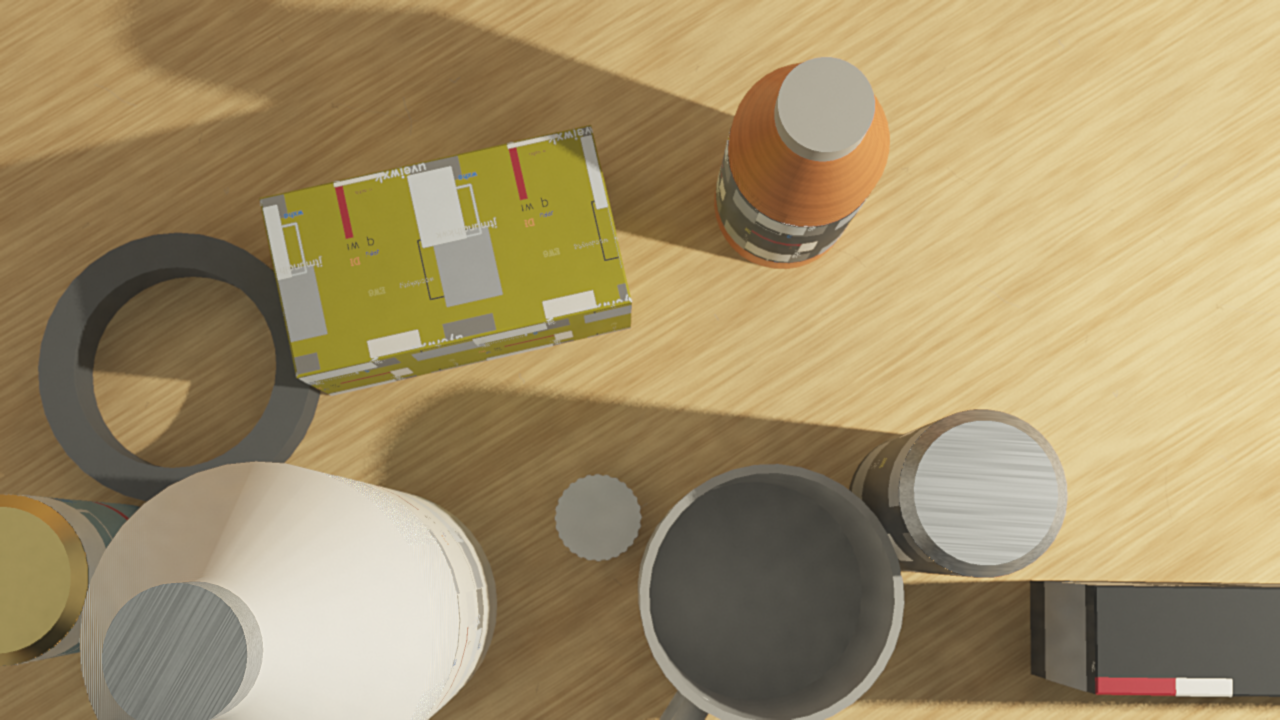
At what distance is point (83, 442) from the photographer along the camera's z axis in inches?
25.52

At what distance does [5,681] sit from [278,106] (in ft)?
0.81

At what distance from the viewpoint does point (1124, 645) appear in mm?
575

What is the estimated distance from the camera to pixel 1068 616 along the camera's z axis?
24.02 inches

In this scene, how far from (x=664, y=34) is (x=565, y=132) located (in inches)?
4.00

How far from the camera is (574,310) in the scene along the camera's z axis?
60.4 centimetres

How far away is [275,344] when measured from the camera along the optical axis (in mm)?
653

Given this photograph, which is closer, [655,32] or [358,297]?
[358,297]

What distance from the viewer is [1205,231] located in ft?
2.25

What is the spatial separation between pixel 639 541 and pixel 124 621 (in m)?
0.33

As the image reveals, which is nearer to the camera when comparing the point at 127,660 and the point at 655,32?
the point at 127,660

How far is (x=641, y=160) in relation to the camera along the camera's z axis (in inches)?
27.02

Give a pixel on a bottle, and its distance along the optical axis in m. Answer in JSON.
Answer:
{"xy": [800, 162], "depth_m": 0.552}

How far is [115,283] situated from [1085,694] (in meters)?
0.40

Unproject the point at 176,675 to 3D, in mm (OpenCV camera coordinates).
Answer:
(-96, 65, 357)

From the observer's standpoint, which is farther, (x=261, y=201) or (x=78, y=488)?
(x=78, y=488)

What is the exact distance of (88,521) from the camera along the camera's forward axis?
1.845ft

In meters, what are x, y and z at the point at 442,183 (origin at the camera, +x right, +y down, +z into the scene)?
(-0.069, -0.062, 0.609)
